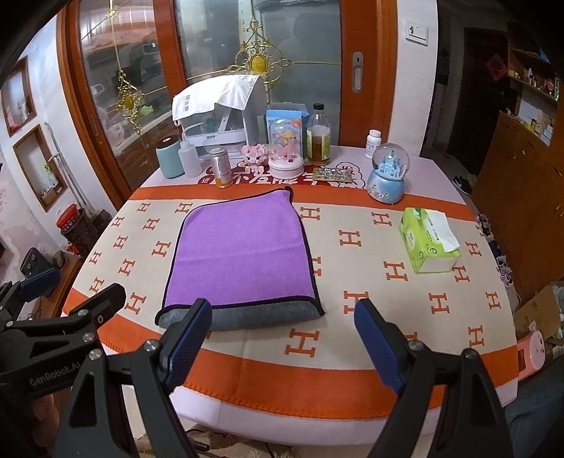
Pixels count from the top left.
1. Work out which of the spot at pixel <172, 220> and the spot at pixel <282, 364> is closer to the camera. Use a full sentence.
The spot at pixel <172, 220> and the spot at pixel <282, 364> differ in depth, and the closer of them is the spot at pixel <282, 364>.
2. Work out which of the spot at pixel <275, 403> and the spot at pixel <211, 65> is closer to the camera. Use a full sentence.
The spot at pixel <275, 403> and the spot at pixel <211, 65> differ in depth, and the closer of them is the spot at pixel <275, 403>.
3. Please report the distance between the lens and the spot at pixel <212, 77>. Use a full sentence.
Seen from the camera, the spot at pixel <212, 77> lies at a depth of 61.6 centimeters.
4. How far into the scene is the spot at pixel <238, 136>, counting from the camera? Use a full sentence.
From the look of it, the spot at pixel <238, 136> is 64.2 centimeters from the camera.
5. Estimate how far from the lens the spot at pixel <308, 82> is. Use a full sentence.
The camera's distance to the spot at pixel <308, 82> comes out to 61.7 centimeters.
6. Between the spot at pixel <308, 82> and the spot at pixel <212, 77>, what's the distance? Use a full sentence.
Measured in 3D, the distance from the spot at pixel <308, 82> to the spot at pixel <212, 77> is 36.7 centimeters.
